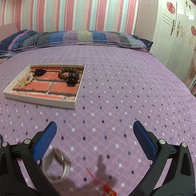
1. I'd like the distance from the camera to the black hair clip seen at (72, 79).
around 33.8 centimeters
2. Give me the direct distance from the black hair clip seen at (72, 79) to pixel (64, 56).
around 35.8 centimeters
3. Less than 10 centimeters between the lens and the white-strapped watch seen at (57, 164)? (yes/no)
no
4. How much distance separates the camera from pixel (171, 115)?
around 28.3 centimeters
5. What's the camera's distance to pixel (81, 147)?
around 19.0 centimeters
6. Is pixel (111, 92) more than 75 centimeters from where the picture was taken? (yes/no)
no
